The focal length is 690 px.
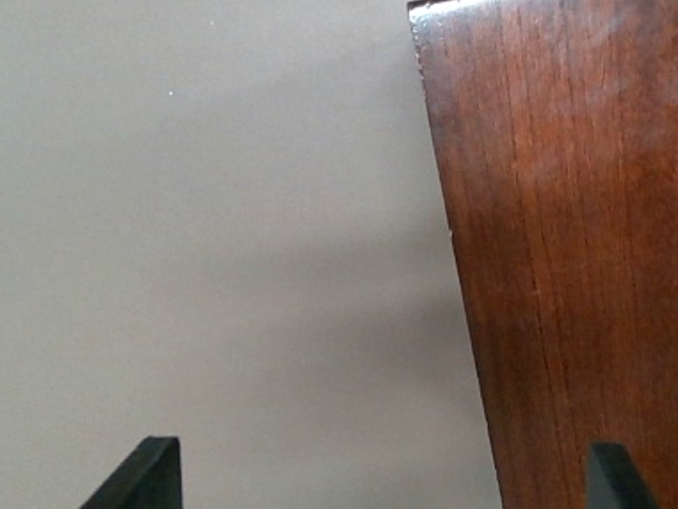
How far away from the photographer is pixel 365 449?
610 millimetres

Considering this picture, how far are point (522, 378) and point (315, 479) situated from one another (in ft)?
1.05

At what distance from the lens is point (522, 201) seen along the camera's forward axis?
33.0cm

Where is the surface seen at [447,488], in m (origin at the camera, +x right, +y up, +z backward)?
(0.096, -0.203, -0.610)

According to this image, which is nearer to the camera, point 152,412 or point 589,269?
point 589,269

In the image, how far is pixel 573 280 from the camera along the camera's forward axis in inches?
13.25

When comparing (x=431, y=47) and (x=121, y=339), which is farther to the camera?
(x=121, y=339)

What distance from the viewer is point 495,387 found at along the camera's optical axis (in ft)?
1.17

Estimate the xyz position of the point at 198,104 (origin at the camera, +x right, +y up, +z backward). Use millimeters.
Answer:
(-109, 119, -553)

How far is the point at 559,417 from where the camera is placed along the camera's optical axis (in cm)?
35.7

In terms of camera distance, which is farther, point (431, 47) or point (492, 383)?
point (492, 383)

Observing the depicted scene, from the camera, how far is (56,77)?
563 millimetres

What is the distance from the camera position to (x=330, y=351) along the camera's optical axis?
1.941 feet

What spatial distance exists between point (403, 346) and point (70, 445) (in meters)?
0.30

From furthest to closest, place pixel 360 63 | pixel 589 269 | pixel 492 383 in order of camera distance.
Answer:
pixel 360 63 → pixel 492 383 → pixel 589 269

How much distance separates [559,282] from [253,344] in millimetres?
323

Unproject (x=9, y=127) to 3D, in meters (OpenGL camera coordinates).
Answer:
(-0.261, 0.103, -0.579)

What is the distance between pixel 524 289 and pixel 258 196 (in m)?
0.28

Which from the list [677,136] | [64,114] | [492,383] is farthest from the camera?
[64,114]

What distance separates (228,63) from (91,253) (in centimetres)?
19.6

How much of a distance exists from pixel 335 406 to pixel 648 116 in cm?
38.2

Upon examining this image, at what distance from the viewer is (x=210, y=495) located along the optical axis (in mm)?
641

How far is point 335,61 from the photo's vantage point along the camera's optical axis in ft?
1.74
